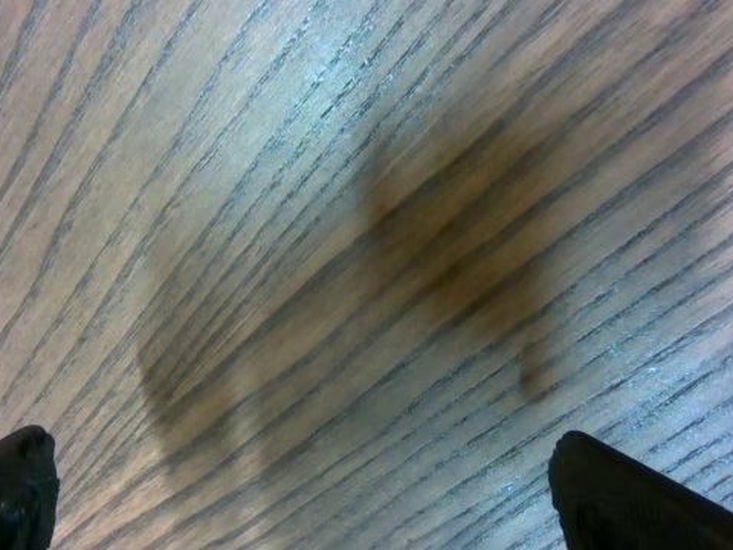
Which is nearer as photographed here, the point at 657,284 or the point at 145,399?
the point at 657,284

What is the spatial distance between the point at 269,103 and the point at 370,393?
2.72 inches

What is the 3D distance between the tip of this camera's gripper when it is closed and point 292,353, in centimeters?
2.9

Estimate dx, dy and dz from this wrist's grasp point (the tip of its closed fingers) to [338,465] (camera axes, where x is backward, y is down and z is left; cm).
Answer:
(-2.9, 1.3, -0.3)

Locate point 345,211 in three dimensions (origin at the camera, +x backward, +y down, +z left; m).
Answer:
(-0.107, -0.014, 0.005)

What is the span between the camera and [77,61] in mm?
104

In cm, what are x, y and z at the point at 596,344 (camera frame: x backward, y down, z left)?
(-10.9, 1.5, -4.8)

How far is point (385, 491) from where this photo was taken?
0.408ft

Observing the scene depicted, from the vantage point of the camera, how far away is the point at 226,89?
10.2 cm

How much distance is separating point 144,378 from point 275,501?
4.8cm

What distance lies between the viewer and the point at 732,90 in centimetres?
9.4

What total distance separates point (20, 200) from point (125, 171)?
0.102 ft

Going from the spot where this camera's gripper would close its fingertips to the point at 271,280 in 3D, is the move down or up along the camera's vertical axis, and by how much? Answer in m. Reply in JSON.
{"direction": "up", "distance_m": 0.033}

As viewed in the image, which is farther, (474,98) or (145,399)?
(145,399)

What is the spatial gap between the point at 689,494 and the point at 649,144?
6.0 centimetres

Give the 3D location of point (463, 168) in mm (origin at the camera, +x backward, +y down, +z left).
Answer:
(-102, -21, -19)

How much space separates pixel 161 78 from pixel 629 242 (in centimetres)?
10.3

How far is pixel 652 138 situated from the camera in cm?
9.7

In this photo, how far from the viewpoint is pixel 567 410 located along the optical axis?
0.11m

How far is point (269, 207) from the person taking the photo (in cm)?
10.8

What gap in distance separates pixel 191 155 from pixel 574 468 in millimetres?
99

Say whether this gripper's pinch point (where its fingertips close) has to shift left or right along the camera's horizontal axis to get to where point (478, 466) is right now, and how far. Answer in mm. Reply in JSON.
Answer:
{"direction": "right", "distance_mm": 36}

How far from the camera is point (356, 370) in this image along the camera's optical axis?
11.6cm

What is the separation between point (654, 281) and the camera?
0.10 m
